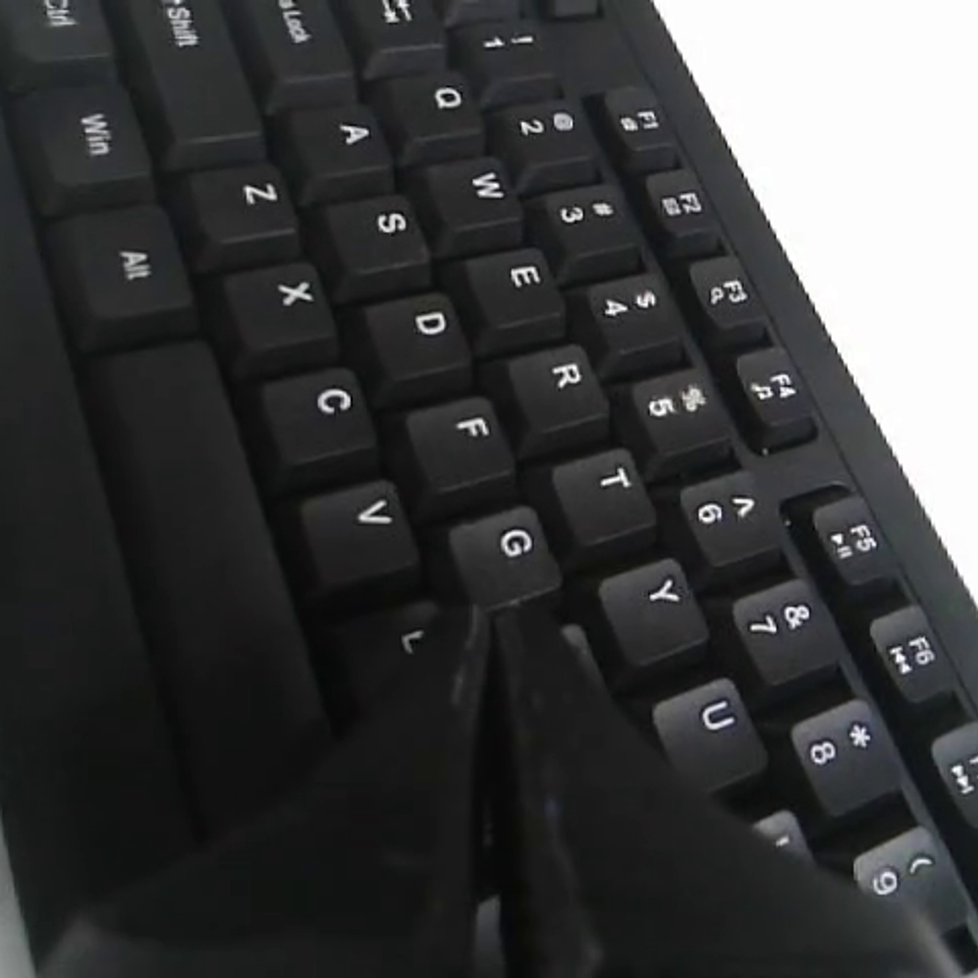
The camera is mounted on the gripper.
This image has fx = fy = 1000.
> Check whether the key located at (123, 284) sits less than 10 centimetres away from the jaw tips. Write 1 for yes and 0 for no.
1
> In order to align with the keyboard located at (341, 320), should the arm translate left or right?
Left.
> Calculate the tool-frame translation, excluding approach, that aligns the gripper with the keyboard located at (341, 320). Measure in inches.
0.9 inches to the left, 1.5 inches up.
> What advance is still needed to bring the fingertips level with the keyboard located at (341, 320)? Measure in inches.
2.1 inches.
